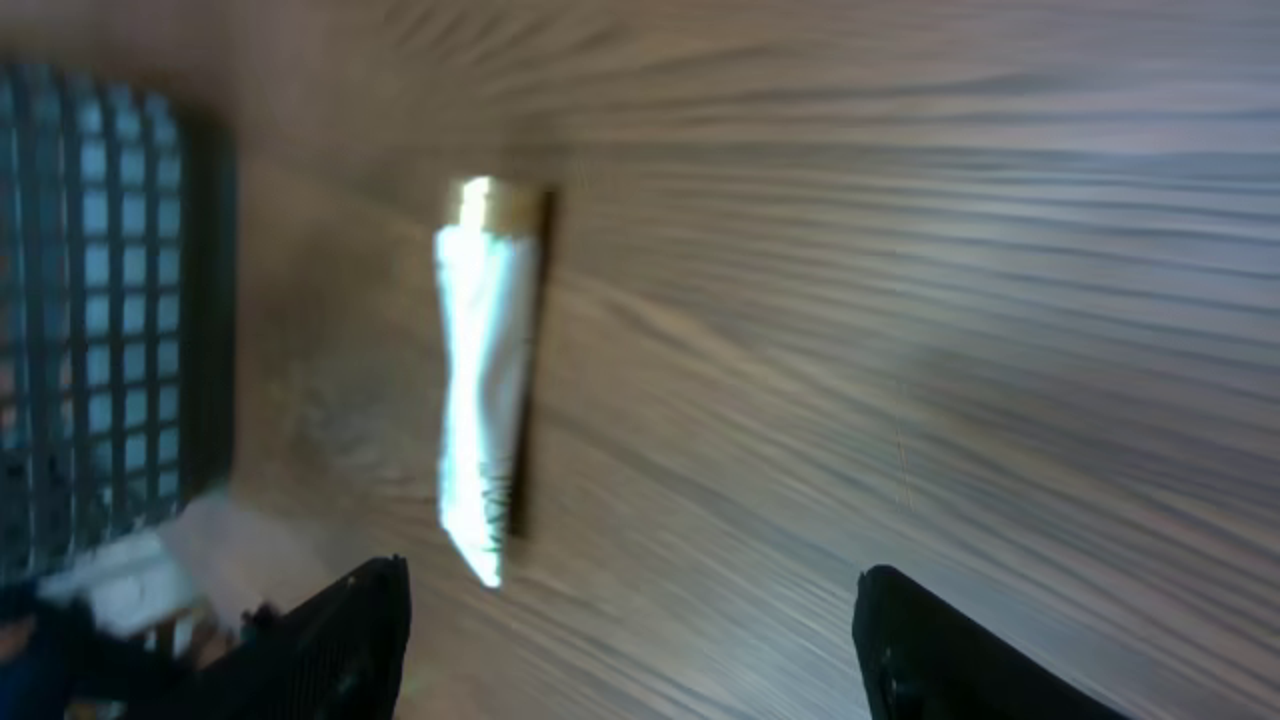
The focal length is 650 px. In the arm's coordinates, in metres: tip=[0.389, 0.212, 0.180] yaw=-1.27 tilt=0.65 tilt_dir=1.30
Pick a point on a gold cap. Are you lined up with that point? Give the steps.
Gold cap: at (495, 207)
Going straight down, the gripper lands at: (894, 410)
Gap right in the picture ≈ -0.176 m
Gap up in the picture ≈ 0.086 m
Picture right, in the arm's axes = (cos(yaw), sin(yaw)) = (cos(-1.27), sin(-1.27)) = (0.296, -0.955)
Picture up, in the arm's axes = (-sin(yaw), cos(yaw)) = (0.955, 0.296)
Move = gap right × picture right + gap up × picture up = -0.176 × (0.296, -0.955) + 0.086 × (0.955, 0.296) = (0.030, 0.194) m
New position = tip + move = (0.389, 0.212) + (0.030, 0.194) = (0.419, 0.406) m
Length of the move = √(0.030² + 0.194²) = 0.196 m
Lined up (within 0.02 m)? 0.196 ≥ 0.02, so no
